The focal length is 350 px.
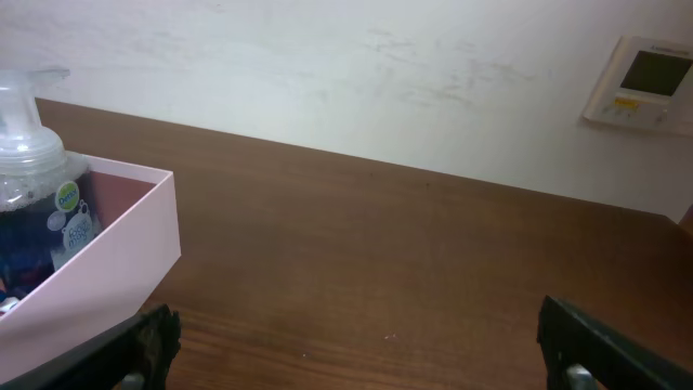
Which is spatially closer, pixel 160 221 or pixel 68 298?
pixel 68 298

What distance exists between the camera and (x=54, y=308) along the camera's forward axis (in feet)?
0.634

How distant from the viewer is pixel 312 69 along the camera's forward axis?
0.571 metres

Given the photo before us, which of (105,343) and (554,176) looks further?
(554,176)

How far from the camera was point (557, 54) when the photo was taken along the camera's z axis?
1.742 ft

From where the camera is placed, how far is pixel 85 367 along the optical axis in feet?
0.209

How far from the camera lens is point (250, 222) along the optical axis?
41.6 centimetres

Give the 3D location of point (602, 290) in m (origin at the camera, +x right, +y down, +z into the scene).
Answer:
(0.308, 0.115, 0.413)

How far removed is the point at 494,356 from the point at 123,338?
31.3 cm

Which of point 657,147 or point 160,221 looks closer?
point 160,221

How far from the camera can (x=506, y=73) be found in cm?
54.9

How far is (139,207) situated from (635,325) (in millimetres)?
491

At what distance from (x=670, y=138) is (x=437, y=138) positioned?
0.380 m

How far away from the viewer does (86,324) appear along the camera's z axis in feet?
0.730

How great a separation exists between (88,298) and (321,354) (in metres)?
0.167

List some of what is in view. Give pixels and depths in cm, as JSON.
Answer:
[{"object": "container wall", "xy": [102, 275], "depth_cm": 22.9}, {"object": "pump bottle", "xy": [33, 195], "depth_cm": 23.5}, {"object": "wall thermostat", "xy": [644, 80], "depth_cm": 53.2}]

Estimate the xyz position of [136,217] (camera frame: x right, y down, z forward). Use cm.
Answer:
(-15.2, 1.7, 25.7)

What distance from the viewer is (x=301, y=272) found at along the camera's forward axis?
356 mm
